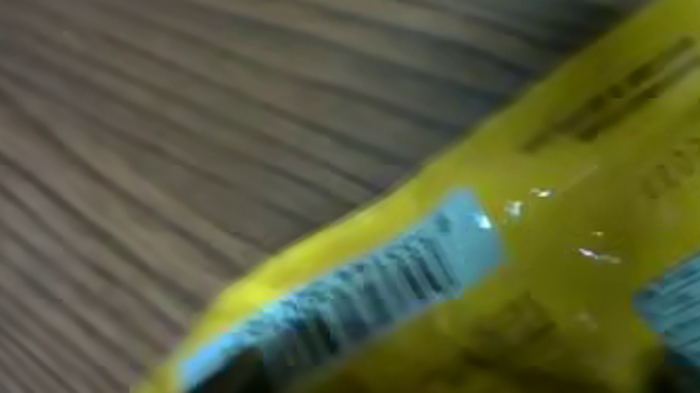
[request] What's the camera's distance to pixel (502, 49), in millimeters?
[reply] approximately 104 millimeters
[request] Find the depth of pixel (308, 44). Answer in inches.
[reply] approximately 4.7 inches
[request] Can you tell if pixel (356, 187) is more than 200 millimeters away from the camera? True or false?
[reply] false
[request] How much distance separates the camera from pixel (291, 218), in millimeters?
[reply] approximately 122 millimeters
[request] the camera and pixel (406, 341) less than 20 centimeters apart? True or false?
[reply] true
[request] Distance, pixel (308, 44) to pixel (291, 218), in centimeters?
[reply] approximately 3.0 centimeters
